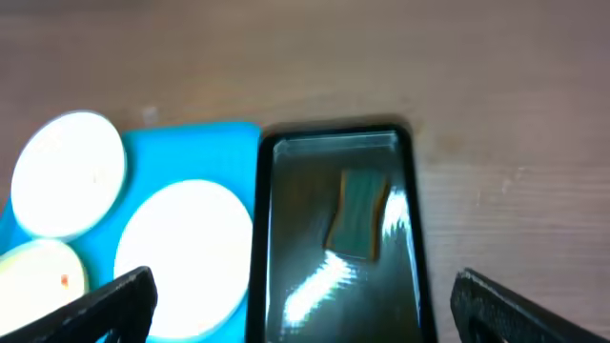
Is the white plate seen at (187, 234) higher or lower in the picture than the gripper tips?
Higher.

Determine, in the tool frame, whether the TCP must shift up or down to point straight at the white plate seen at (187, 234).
Down.

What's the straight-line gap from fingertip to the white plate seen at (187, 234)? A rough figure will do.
13 in.

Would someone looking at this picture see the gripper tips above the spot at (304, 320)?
Yes.

